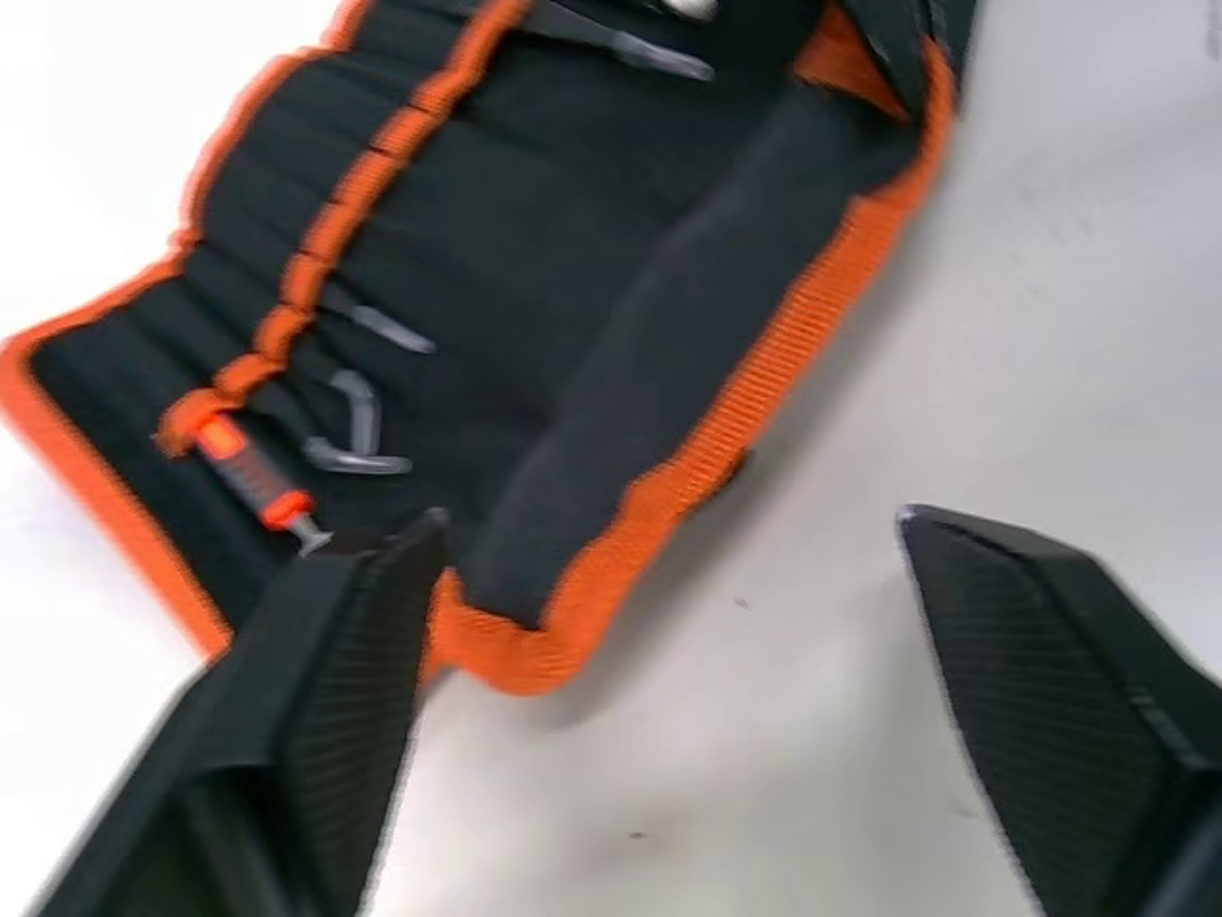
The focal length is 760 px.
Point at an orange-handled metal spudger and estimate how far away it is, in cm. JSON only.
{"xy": [277, 501], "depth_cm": 16.2}
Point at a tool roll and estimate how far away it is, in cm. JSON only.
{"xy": [510, 258], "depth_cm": 17.3}
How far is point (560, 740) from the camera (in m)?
0.137
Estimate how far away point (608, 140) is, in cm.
17.2
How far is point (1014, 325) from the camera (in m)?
0.130
